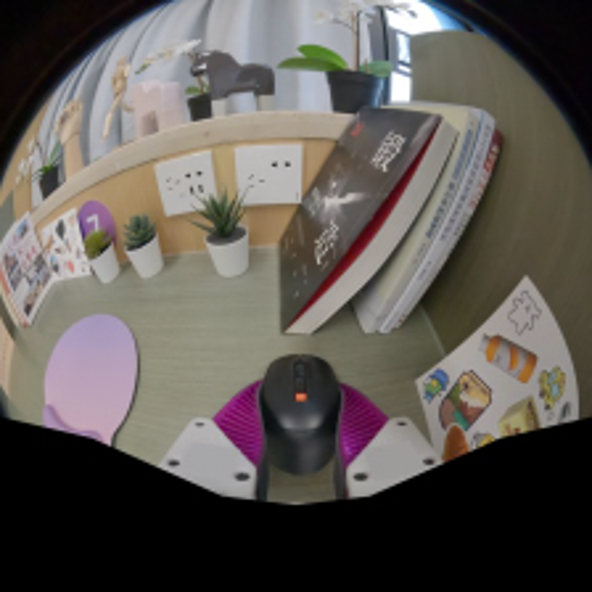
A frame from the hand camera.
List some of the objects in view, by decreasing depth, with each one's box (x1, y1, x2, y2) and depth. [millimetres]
- small potted succulent: [190, 190, 248, 278]; 293 mm
- small potted succulent: [124, 214, 164, 278]; 282 mm
- white wall socket: [235, 145, 304, 206]; 281 mm
- white wall socket: [156, 151, 217, 217]; 271 mm
- white paperback book: [352, 100, 484, 333]; 220 mm
- black hardcover book: [280, 108, 441, 330]; 158 mm
- white paperback book: [285, 119, 457, 333]; 141 mm
- white paperback book: [381, 114, 494, 333]; 128 mm

